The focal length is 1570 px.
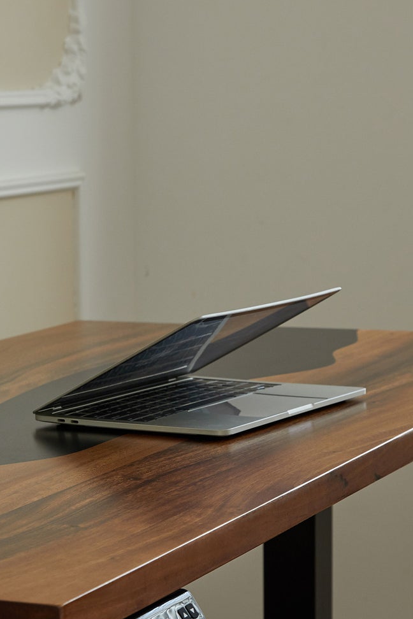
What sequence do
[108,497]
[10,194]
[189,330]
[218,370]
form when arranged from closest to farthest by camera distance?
[108,497] < [189,330] < [218,370] < [10,194]

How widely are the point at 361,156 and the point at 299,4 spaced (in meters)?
0.31

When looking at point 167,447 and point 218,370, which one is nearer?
point 167,447

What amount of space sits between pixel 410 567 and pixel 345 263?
61 centimetres

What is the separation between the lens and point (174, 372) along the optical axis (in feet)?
5.97

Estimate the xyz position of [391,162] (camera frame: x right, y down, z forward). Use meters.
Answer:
(0.35, -0.28, 3.00)

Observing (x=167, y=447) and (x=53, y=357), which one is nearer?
(x=167, y=447)

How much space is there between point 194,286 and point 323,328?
77cm

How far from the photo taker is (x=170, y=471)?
141cm

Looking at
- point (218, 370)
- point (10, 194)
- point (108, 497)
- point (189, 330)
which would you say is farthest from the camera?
point (10, 194)

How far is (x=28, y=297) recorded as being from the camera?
9.22ft

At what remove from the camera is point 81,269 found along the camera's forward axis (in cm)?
298

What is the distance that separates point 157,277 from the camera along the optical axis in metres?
3.20

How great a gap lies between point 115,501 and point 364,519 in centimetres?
182

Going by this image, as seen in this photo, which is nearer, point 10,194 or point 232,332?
point 232,332

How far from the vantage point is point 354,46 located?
119 inches

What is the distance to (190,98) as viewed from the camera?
10.3ft

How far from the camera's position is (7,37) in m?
2.73

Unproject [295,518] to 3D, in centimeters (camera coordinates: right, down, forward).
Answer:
(8, 18, 134)

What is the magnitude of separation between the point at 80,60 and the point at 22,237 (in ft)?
1.23

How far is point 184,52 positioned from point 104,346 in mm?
1098

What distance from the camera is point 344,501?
10.1ft

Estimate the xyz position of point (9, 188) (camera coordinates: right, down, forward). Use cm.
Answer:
(-34, -21, 272)
